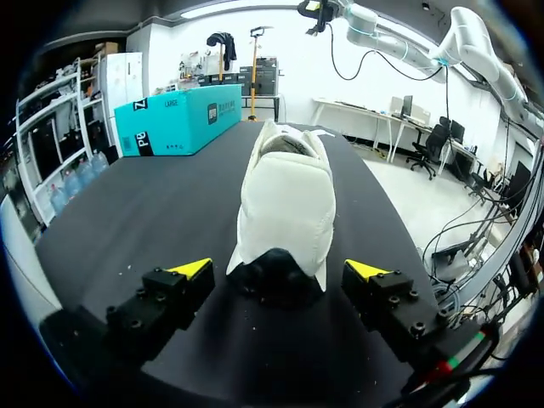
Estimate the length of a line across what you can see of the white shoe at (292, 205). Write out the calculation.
True size ≈ 5.2 cm
Edges: (241, 196), (335, 213)
Size in the image = √((335 − 241)² + (213 − 196)²) = 96 px
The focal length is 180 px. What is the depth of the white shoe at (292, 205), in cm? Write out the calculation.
Distance from the camera = focal length × true size ÷ size in the image = 180 × 5.2 ÷ 96 = 9.8 cm
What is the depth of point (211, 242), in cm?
18.5
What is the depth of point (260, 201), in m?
0.093
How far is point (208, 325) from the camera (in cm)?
11.0
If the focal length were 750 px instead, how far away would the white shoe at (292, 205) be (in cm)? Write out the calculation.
Distance from the camera = focal length × true size ÷ size in the image = 750 × 5.2 ÷ 96 = 40.6 cm
